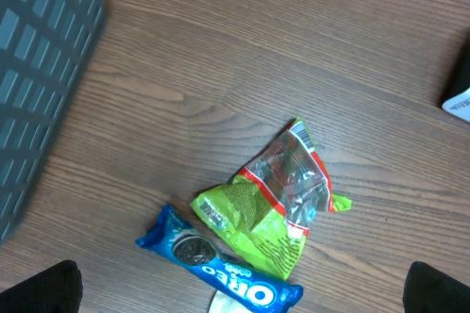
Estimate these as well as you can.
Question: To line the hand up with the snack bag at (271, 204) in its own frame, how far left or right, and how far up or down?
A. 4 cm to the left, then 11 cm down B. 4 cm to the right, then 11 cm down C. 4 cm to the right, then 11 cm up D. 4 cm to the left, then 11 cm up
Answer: B

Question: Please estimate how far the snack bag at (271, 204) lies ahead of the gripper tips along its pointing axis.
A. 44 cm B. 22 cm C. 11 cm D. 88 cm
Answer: B

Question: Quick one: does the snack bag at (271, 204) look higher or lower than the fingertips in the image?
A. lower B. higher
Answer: B

